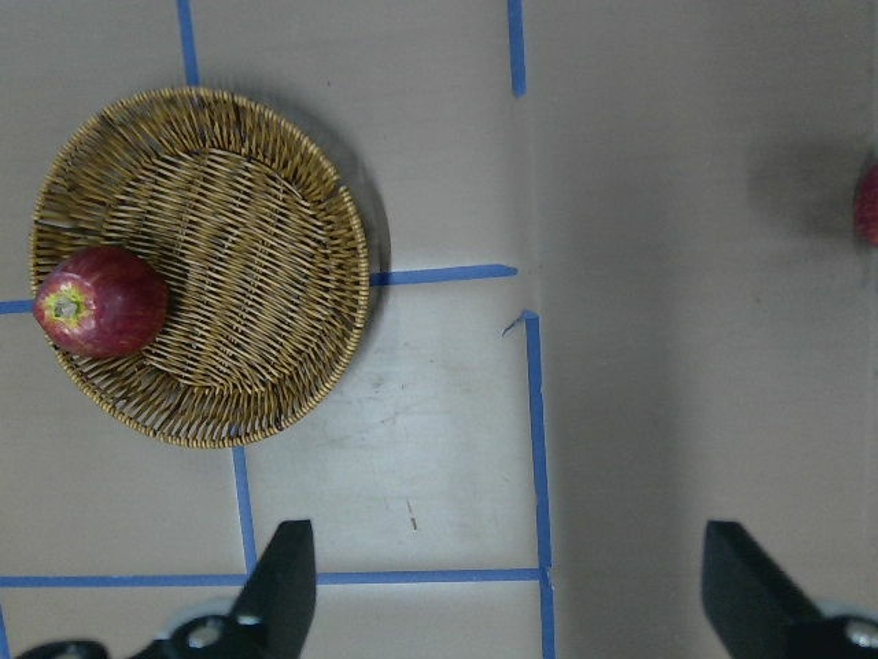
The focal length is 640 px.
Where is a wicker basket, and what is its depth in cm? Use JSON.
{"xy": [194, 177], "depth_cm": 47.0}
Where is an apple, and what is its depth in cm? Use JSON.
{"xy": [102, 302], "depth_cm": 41.4}
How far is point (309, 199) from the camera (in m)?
0.459
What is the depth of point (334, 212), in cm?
44.5
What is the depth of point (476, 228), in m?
0.462
